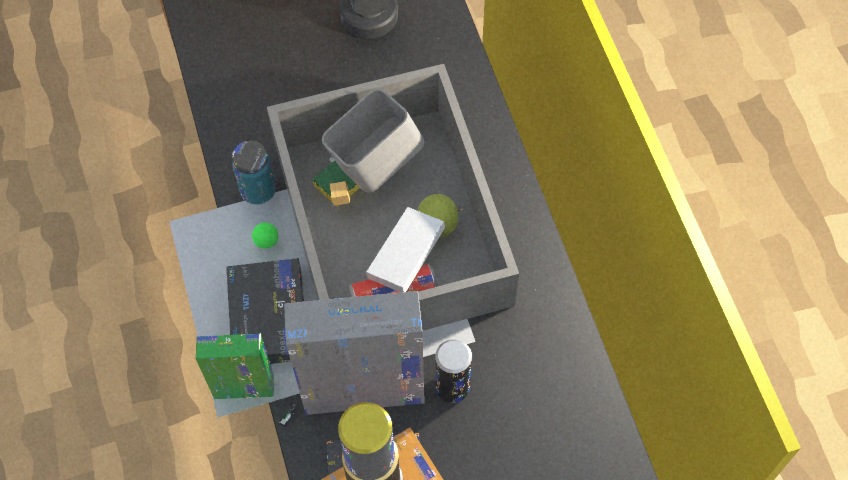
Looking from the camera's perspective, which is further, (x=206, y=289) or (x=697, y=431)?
(x=697, y=431)

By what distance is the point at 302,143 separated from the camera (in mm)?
2132

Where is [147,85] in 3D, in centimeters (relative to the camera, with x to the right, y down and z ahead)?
(-67.5, -37.7, 306.0)

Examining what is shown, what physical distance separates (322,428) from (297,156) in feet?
1.587

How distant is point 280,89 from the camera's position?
2.193 meters

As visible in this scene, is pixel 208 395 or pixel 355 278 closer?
pixel 355 278

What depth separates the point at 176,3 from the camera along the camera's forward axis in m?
2.281

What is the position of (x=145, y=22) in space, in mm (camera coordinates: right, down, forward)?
(-699, -546, 3147)

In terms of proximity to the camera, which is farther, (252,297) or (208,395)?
(208,395)

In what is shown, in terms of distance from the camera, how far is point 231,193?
209.9cm

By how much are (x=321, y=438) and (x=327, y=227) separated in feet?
1.180

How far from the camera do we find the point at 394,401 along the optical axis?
1.905 m

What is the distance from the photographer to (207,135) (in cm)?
215.1

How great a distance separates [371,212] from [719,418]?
0.660 metres

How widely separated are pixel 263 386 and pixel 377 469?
1.188ft

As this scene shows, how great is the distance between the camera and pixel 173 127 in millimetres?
3005

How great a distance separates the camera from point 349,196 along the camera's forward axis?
6.835 feet
